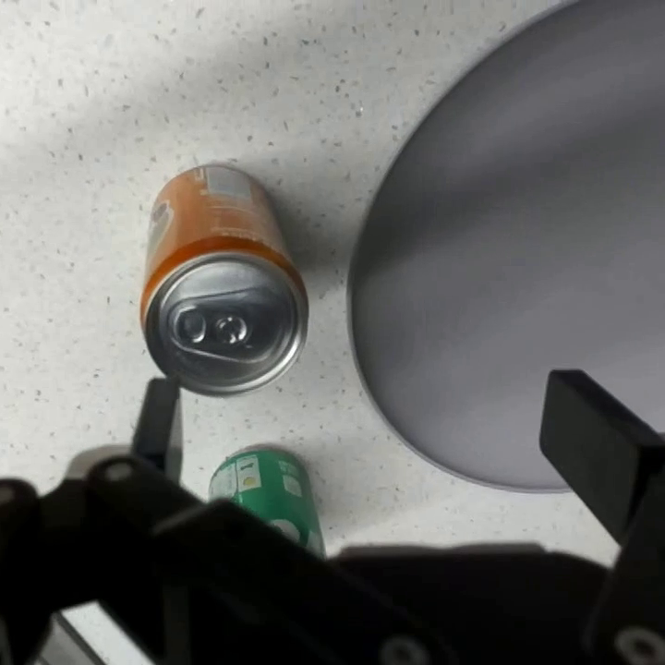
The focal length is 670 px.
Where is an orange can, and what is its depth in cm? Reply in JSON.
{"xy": [223, 301], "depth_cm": 21.6}
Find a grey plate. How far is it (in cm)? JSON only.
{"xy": [588, 238], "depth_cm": 32.7}
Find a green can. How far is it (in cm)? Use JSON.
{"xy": [260, 477], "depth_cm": 34.6}
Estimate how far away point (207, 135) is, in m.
0.294
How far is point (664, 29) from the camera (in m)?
0.285
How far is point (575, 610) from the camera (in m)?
0.083
